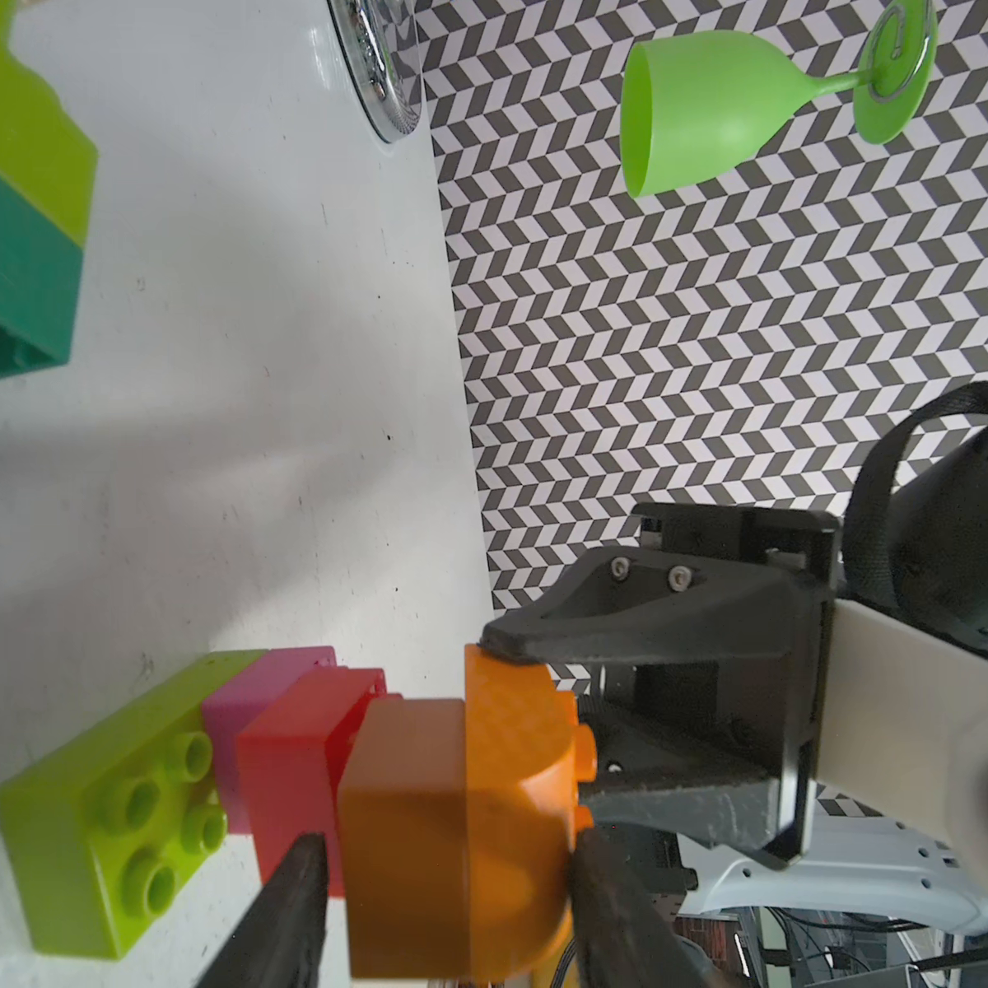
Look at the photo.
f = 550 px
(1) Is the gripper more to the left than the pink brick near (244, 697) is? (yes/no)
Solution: No.
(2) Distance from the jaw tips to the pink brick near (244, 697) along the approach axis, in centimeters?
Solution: 3.4 centimeters.
